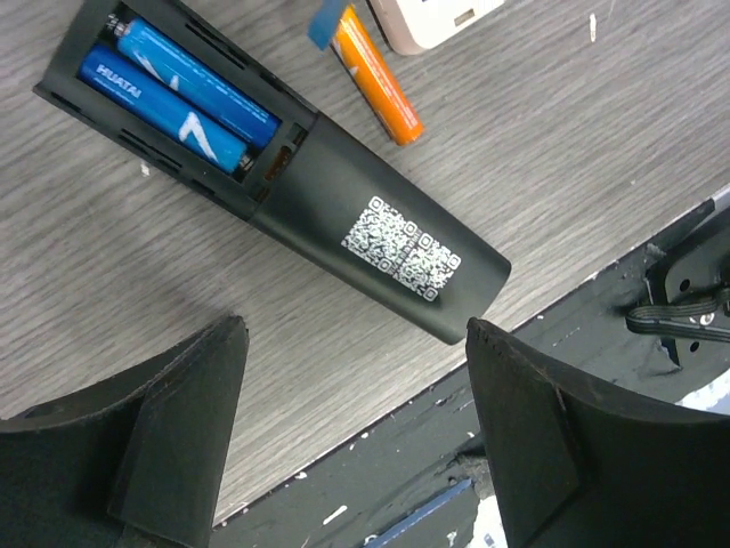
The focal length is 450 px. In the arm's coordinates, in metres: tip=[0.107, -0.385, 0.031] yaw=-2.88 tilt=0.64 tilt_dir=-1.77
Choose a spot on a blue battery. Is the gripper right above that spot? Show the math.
Blue battery: pixel (105, 71)
Going straight down, the gripper lands at: (341, 312)
Offset right in the image: about -0.064 m
Offset up in the image: about 0.078 m
Image right, in the arm's axes = (cos(yaw), sin(yaw)) = (cos(-2.88), sin(-2.88)) = (-0.966, -0.259)
Image up, in the arm's axes = (-sin(yaw), cos(yaw)) = (0.259, -0.966)
Move = offset right * image right + offset up * image up = -0.064 * (-0.966, -0.259) + 0.078 * (0.259, -0.966) = (0.082, -0.059) m
Goal = tip + move = (0.107, -0.385) + (0.082, -0.059) = (0.189, -0.444) m
Length of the move = sqrt(0.082^2 + (-0.059)^2) = 0.101 m
Lined up (within 0.02 m)? 0.101 >= 0.02, so no
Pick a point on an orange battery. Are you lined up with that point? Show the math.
Orange battery: pixel (354, 45)
Going straight down, the gripper lands at: (341, 312)
Offset right in the image: about 0.002 m
Offset up in the image: about 0.088 m
Image right, in the arm's axes = (cos(yaw), sin(yaw)) = (cos(-2.88), sin(-2.88)) = (-0.966, -0.259)
Image up, in the arm's axes = (-sin(yaw), cos(yaw)) = (0.259, -0.966)
Move = offset right * image right + offset up * image up = 0.002 * (-0.966, -0.259) + 0.088 * (0.259, -0.966) = (0.021, -0.086) m
Goal = tip + move = (0.107, -0.385) + (0.021, -0.086) = (0.128, -0.471) m
Length of the move = sqrt(0.021^2 + (-0.086)^2) = 0.089 m
Lined up (within 0.02 m)? 0.089 >= 0.02, so no
